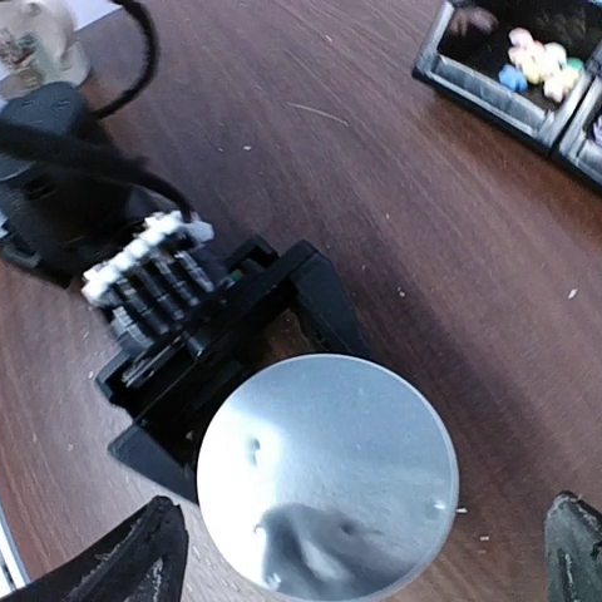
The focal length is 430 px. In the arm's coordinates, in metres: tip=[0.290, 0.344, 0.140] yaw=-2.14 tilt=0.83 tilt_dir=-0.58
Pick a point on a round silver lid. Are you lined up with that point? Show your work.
Round silver lid: at (330, 479)
Going straight down, the gripper lands at: (364, 515)
Error right in the picture: about -0.011 m
Error up in the picture: about 0.011 m
Picture right, in the arm's axes = (cos(yaw), sin(yaw)) = (cos(-2.14), sin(-2.14)) = (-0.539, -0.842)
Picture up, in the arm's axes = (-sin(yaw), cos(yaw)) = (0.842, -0.539)
Move = error right * picture right + error up * picture up = -0.011 * (-0.539, -0.842) + 0.011 * (0.842, -0.539) = (0.015, 0.003) m
New position = tip + move = (0.290, 0.344) + (0.015, 0.003) = (0.305, 0.347) m
Distance to move = sqrt(0.015^2 + 0.003^2) = 0.015 m
Lined up (within 0.02 m)? 0.015 < 0.02, so yes
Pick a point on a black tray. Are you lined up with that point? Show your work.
Black tray: at (483, 57)
Going straight down, the gripper lands at: (364, 515)
Error right in the picture: about 0.117 m
Error up in the picture: about 0.348 m
Picture right, in the arm's axes = (cos(yaw), sin(yaw)) = (cos(-2.14), sin(-2.14)) = (-0.539, -0.842)
Picture up, in the arm's axes = (-sin(yaw), cos(yaw)) = (0.842, -0.539)
Move = error right * picture right + error up * picture up = 0.117 * (-0.539, -0.842) + 0.348 * (0.842, -0.539) = (0.230, -0.286) m
New position = tip + move = (0.290, 0.344) + (0.230, -0.286) = (0.520, 0.058) m
Distance to move = sqrt(0.230^2 + (-0.286)^2) = 0.367 m
Lined up (within 0.02 m)? 0.367 >= 0.02, so no
